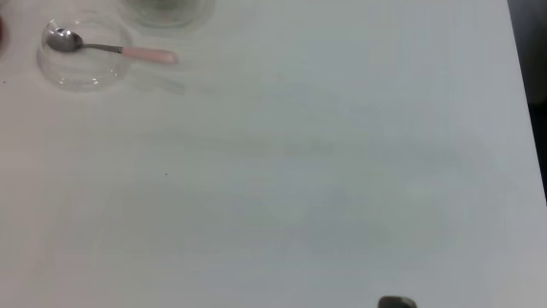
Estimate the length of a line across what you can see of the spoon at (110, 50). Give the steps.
Real span ≈ 12.2 cm
Edge pixels: (47, 37), (174, 64)
Apparent span = √((174 - 47)² + (64 - 37)²) = 130 px
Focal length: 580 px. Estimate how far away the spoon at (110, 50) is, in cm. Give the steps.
Distance from the camera = focal length · real span / apparent span = 580 · 12.2 / 130 = 54.4 cm
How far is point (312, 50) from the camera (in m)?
0.576
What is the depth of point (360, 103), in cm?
55.0
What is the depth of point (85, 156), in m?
0.506
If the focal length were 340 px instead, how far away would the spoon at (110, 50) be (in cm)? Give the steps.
Distance from the camera = focal length · real span / apparent span = 340 · 12.2 / 130 = 31.9 cm
